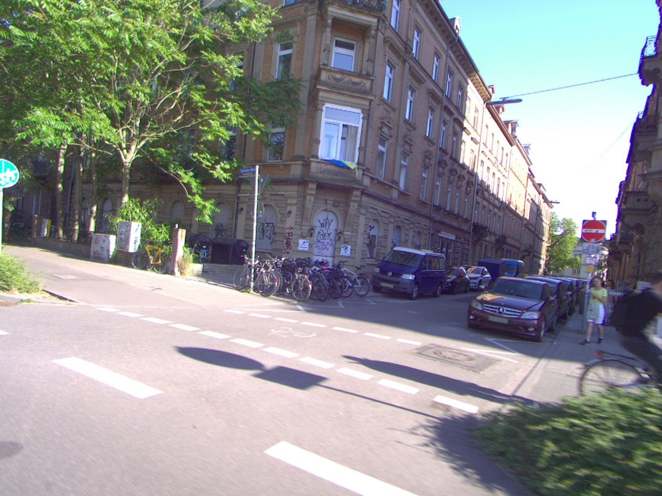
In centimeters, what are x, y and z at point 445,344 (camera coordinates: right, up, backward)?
(224, -182, -788)

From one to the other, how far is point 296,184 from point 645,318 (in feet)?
51.0

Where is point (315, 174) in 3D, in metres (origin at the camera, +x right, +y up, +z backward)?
(-0.64, 3.06, -17.70)

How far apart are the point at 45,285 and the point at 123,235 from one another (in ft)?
17.2

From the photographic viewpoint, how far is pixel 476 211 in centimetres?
3734

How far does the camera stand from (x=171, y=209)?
2441cm

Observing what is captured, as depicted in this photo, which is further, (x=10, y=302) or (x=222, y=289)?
(x=222, y=289)

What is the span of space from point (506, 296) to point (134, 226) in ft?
40.6

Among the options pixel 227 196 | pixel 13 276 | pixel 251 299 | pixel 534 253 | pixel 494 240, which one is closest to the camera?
pixel 13 276

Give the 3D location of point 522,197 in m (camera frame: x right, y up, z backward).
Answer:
(27.34, 6.91, -57.32)

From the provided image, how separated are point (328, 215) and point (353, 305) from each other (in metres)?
7.29

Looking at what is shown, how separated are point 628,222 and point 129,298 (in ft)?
68.4

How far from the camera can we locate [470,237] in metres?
35.8

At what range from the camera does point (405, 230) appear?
24107mm

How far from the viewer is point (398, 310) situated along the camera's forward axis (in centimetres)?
1252

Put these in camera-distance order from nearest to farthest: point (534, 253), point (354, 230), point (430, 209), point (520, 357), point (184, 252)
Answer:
point (520, 357) → point (184, 252) → point (354, 230) → point (430, 209) → point (534, 253)

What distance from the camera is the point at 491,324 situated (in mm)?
9538

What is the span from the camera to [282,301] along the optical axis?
464 inches

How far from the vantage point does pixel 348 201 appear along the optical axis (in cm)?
1904

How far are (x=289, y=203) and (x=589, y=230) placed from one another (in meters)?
12.1

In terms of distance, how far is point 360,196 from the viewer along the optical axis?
19.3m

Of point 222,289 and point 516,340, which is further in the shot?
point 222,289

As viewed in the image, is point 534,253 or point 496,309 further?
point 534,253
